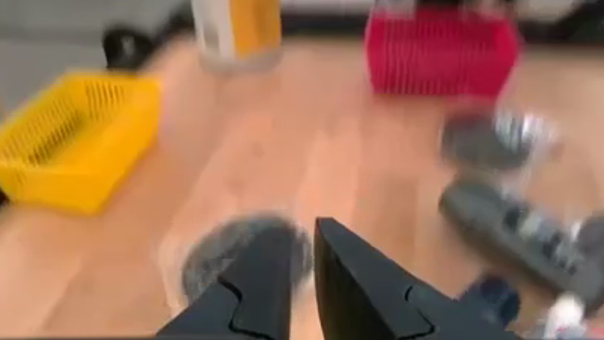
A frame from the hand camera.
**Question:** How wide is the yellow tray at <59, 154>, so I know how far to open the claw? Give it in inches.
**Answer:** The width across the yellow tray at <59, 154> works out to 6.3 inches.

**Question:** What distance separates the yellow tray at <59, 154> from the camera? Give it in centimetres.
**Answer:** Seen from the camera, the yellow tray at <59, 154> lies at a depth of 48.4 centimetres.

